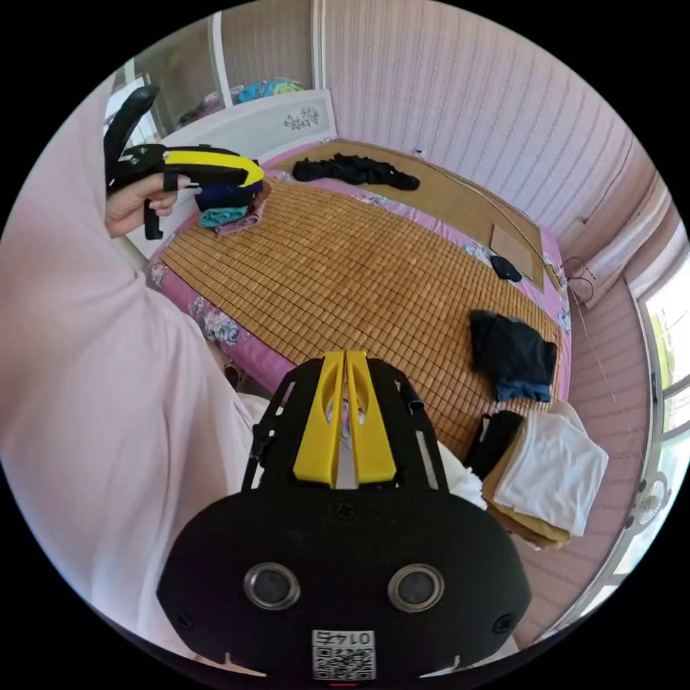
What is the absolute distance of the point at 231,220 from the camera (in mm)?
724

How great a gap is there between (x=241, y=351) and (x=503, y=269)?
1180 mm

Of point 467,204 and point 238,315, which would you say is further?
point 467,204

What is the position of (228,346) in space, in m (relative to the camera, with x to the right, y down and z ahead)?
(-0.389, -0.024, 0.623)

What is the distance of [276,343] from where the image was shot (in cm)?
61.1

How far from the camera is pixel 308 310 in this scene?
649mm

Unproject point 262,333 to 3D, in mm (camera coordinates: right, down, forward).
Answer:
(-257, -62, 622)

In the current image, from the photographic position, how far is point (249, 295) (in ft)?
2.196

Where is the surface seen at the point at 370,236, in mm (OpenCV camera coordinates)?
(121, -496, 776)

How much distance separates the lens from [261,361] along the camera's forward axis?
60.4 centimetres

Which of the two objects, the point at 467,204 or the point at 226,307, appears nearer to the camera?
the point at 226,307

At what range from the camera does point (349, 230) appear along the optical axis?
2.587 ft

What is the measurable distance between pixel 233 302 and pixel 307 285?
281 mm

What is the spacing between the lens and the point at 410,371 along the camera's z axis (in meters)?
0.582

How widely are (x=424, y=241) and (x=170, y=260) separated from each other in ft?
4.169

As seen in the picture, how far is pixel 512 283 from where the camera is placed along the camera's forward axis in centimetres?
71.8

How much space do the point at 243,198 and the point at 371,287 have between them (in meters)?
0.717

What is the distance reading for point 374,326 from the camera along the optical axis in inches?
24.86

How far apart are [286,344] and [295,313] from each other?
4.35 inches

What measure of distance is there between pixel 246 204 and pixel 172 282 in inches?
19.78
